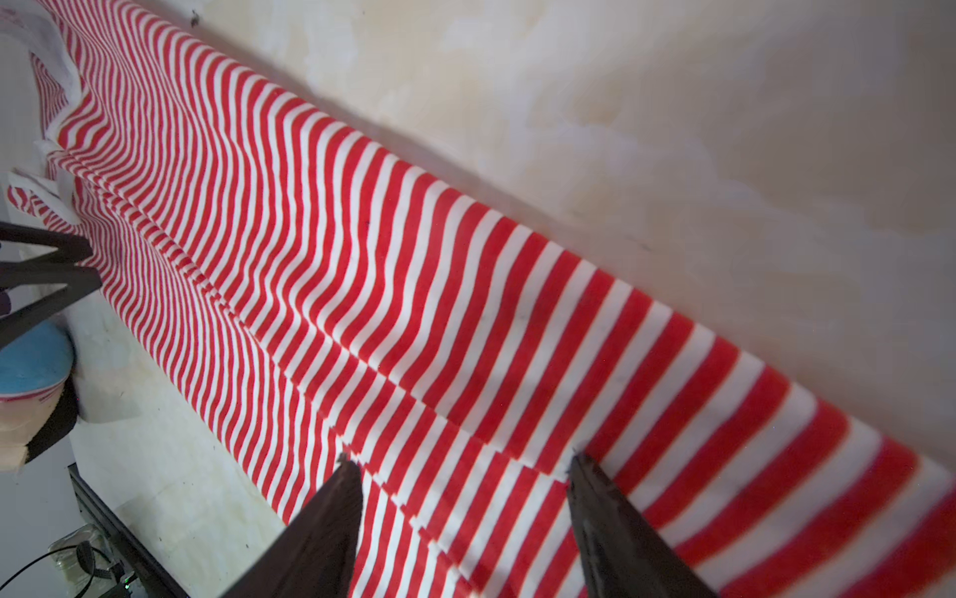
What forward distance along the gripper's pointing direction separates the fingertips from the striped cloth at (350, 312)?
2.0 in.
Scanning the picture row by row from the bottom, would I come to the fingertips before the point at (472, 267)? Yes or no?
Yes.
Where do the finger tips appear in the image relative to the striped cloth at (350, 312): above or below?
Below.
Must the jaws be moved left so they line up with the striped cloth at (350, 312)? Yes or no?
Yes.
